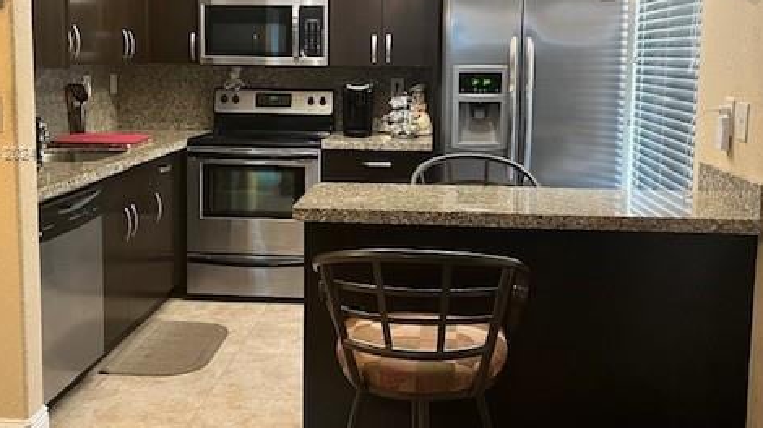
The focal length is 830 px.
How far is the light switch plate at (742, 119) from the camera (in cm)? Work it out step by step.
Opposite edges: (742, 101), (739, 143)
Actual size ≈ 12.4 cm
Size in the image = √((742 - 739)² + (143 - 101)²) = 42 px
Depth = focal length · actual size / size in the image = 830 · 12.4 / 42 = 245.0 cm
